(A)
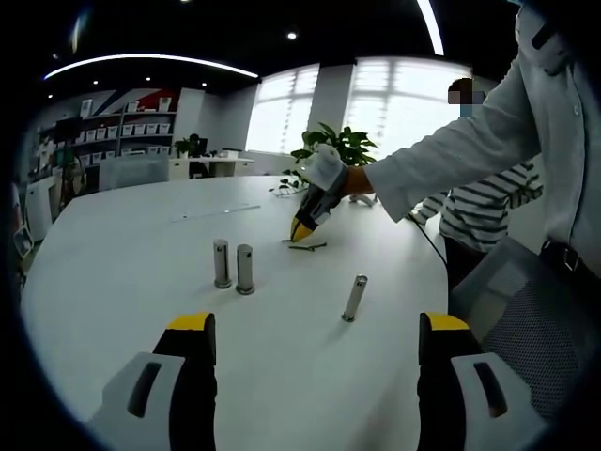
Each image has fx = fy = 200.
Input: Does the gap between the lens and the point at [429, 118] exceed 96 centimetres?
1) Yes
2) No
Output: 1
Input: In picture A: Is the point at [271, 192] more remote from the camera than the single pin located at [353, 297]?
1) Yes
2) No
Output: 1
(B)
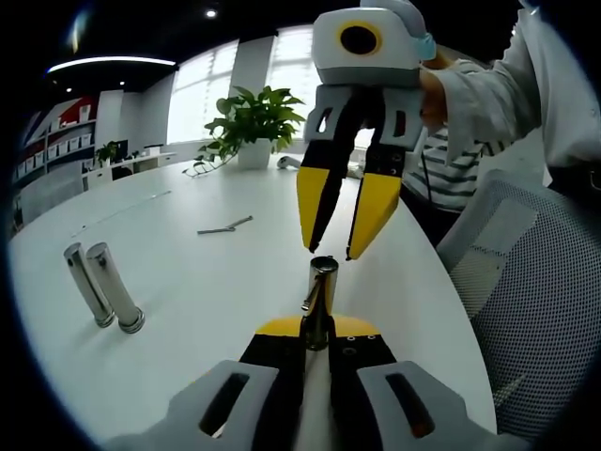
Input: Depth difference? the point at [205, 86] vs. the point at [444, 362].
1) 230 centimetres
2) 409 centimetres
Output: 1
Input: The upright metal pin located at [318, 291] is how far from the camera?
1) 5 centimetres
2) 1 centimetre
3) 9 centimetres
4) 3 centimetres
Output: 3
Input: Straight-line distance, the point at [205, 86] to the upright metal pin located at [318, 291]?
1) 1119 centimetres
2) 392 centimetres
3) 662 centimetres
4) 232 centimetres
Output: 2
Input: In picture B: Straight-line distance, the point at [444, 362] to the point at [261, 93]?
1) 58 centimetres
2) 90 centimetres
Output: 2
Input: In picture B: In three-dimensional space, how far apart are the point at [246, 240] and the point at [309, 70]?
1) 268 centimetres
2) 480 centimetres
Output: 1
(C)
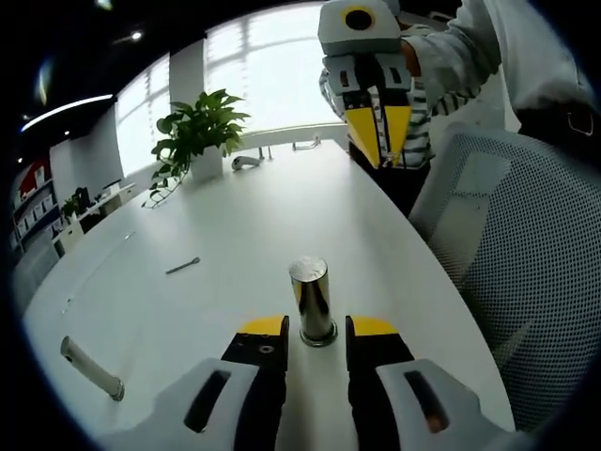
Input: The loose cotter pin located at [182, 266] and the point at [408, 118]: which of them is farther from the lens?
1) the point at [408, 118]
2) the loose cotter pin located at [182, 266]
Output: 2
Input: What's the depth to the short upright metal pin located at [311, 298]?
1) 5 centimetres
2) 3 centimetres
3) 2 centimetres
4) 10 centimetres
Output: 4
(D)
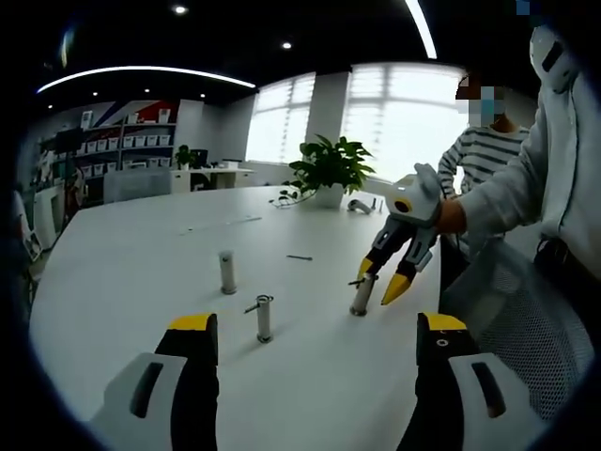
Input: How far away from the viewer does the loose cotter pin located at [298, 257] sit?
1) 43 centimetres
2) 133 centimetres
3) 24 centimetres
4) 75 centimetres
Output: 1
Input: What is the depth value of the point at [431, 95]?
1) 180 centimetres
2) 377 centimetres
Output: 1
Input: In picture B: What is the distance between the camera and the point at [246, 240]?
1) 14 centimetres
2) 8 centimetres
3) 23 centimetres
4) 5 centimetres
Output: 3
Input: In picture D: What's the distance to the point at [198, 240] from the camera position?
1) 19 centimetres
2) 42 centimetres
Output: 2
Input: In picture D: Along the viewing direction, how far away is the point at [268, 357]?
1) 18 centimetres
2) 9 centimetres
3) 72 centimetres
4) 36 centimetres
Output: 1
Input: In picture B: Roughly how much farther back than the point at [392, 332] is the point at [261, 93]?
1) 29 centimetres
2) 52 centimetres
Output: 2
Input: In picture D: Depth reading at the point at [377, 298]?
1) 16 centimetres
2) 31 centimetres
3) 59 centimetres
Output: 2
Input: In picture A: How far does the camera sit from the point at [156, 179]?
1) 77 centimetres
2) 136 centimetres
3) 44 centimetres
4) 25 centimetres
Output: 1
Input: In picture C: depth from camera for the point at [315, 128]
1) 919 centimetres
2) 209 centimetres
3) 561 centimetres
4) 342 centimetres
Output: 2
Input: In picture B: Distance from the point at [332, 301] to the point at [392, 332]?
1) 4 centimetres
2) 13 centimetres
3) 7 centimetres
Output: 3
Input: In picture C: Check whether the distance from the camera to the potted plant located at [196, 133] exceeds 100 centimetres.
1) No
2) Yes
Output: 1
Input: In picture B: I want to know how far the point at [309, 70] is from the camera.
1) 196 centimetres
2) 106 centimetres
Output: 1
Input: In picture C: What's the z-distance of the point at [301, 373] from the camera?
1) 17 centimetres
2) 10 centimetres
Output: 2
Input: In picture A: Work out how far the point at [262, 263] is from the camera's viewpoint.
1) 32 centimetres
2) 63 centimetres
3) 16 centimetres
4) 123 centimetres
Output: 1
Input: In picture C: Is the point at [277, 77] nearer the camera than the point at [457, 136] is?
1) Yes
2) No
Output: 2
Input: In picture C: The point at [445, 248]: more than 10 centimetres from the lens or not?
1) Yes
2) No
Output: 1
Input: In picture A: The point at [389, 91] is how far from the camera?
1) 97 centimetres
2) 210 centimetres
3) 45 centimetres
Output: 2
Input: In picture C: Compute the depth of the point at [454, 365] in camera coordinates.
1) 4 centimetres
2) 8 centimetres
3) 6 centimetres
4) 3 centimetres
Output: 2
